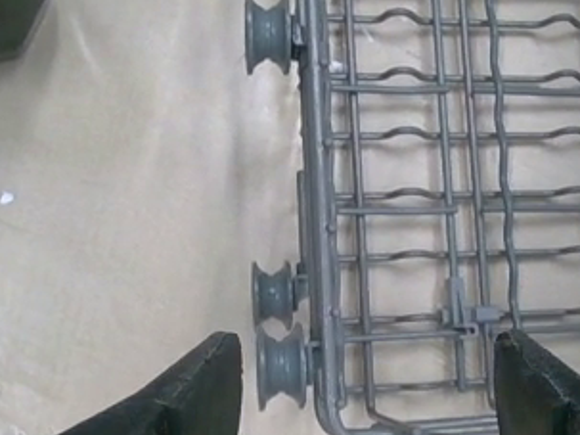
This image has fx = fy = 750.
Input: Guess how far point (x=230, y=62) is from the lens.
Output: 0.369 meters
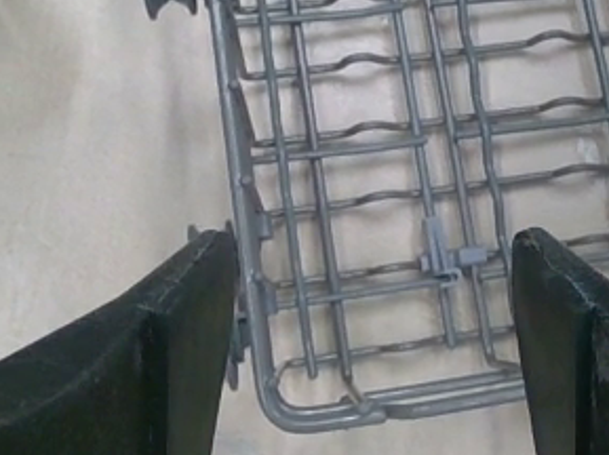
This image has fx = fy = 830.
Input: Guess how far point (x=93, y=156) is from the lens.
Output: 0.351 meters
